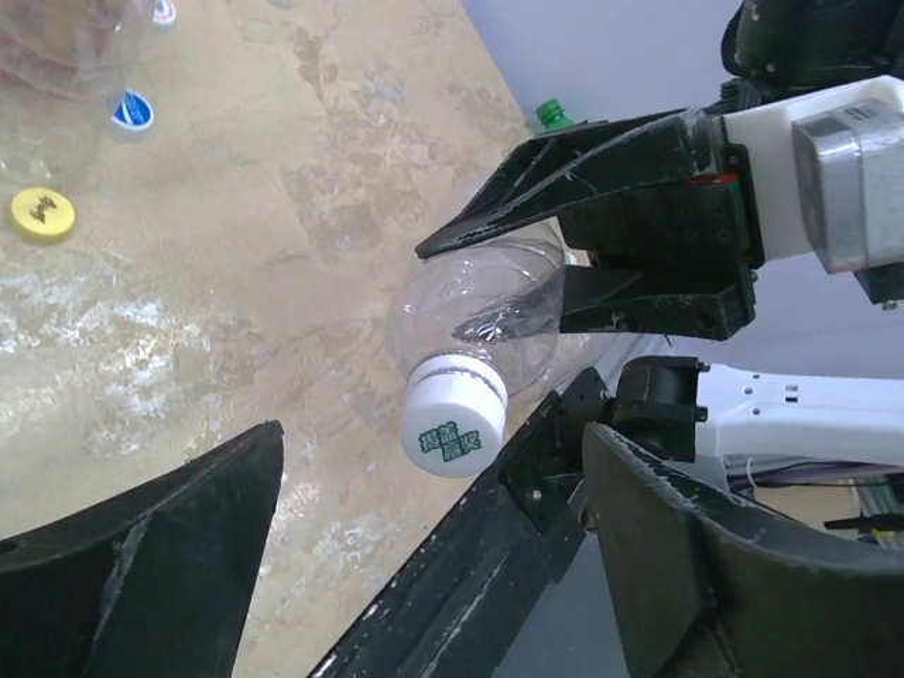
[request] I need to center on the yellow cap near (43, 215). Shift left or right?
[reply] left
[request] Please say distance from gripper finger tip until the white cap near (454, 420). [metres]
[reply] 0.008 metres
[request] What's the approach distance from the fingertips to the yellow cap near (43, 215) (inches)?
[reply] 6.9 inches
